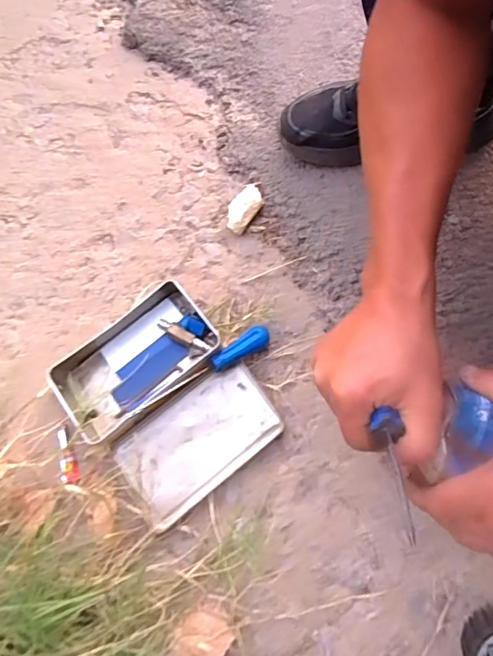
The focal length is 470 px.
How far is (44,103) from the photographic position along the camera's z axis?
666mm

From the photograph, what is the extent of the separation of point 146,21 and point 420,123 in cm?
56.3

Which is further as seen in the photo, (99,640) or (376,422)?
(99,640)

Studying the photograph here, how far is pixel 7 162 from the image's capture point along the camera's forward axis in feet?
2.122

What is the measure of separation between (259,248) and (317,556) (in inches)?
13.31

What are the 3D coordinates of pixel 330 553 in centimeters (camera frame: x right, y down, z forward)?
(8.6, 21.4, 52.9)

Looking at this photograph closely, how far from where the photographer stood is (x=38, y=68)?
0.680 metres

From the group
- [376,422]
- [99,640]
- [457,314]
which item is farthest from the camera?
[457,314]

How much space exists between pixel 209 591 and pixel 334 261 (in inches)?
13.98

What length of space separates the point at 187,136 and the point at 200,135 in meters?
0.019

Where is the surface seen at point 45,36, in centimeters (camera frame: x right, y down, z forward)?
(-32.1, -47.2, 68.5)

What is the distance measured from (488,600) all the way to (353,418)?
31.0cm

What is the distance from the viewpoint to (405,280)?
1.021ft

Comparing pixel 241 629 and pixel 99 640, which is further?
pixel 241 629

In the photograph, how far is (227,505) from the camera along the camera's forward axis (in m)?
0.541

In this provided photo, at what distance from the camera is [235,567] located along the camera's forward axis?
51.3 centimetres

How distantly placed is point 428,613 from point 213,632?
20.4 centimetres

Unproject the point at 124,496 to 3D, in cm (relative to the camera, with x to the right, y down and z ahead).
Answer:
(-12.3, 16.0, 53.1)

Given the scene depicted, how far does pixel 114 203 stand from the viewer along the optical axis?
0.627m

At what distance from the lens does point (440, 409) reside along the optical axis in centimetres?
30.4

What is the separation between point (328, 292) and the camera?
0.561m

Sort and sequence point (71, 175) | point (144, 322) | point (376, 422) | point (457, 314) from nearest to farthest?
point (376, 422), point (457, 314), point (144, 322), point (71, 175)

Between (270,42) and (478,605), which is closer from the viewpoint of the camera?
(478,605)
